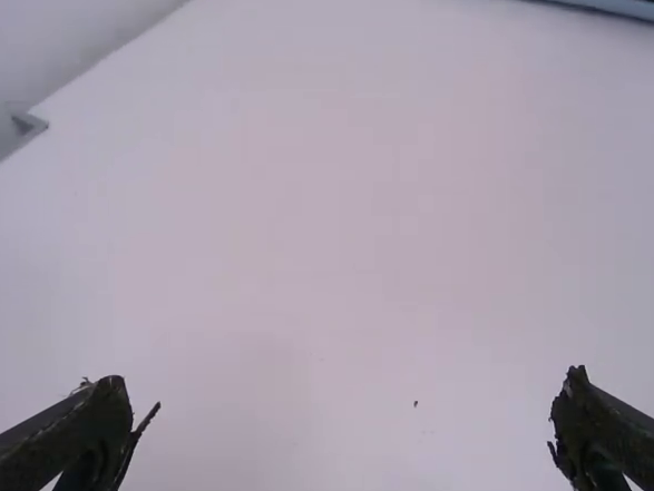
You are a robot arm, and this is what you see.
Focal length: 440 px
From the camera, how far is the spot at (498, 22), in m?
0.375 meters

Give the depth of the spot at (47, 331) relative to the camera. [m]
0.217 meters

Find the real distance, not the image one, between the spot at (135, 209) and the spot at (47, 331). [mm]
82 millimeters

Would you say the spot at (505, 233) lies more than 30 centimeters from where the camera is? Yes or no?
No

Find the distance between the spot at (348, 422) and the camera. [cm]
18.3 centimeters

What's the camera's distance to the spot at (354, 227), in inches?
9.7 inches

